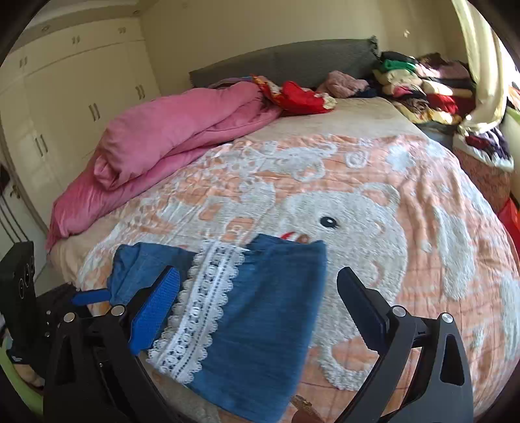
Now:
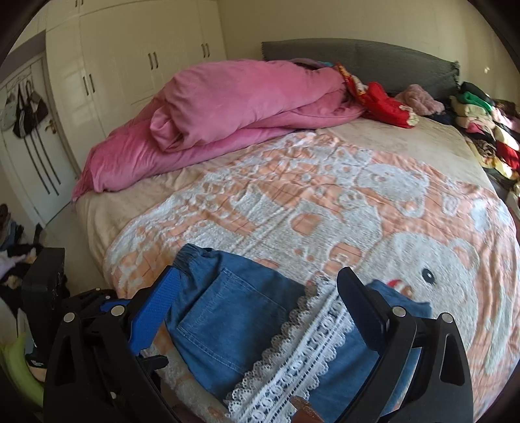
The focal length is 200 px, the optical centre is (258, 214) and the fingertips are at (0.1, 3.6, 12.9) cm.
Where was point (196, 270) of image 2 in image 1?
[124, 257]
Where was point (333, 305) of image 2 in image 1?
[214, 257]
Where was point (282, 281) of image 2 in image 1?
[183, 253]
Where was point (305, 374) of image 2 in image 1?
[204, 320]
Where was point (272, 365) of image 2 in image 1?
[178, 315]
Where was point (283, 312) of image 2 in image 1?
[185, 275]
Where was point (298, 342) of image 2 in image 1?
[191, 290]
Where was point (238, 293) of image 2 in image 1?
[153, 267]
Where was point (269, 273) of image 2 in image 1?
[175, 250]
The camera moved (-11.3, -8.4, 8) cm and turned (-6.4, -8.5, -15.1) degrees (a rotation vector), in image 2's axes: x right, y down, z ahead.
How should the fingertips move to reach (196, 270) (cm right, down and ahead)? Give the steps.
In image 1: (124, 257)
Lens distortion: large, but it mostly cancels out here
Corrected for the turn = (124, 257) rotated by (6.4, 8.5, 15.1) degrees = (161, 203)
Disparity in y = 203 - 270 = -67 px
Pixels from centre = 203 - 214 = -11 px
Depth = (focal length * move down - pixels from centre * move ahead) / disparity = (200 * (-8.4) - (-11) * 8) / (-67) = (-1680 - (-88)) / (-67) = -1592 / (-67) = 23.8 cm
Right of the camera ≈ -7.8 cm
Down from the camera ≈ 7.0 cm
Offset = (right, down, depth) - fingertips = (-7.8, 7.0, 23.8) - (0.1, 3.6, 12.9) = (-7.9, 3.4, 10.9) cm
Between the fingers? no
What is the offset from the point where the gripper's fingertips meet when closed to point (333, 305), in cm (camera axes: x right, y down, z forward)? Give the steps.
In image 1: (214, 257)
Lens distortion: too large to triangulate
Depth ≈ 19.2 cm
Right of the camera ≈ 8.3 cm
Down from the camera ≈ 9.9 cm
Offset = (right, down, depth) - fingertips = (8.3, 9.9, 19.2) - (0.1, 3.6, 12.9) = (8.2, 6.3, 6.3) cm
Between the fingers? no
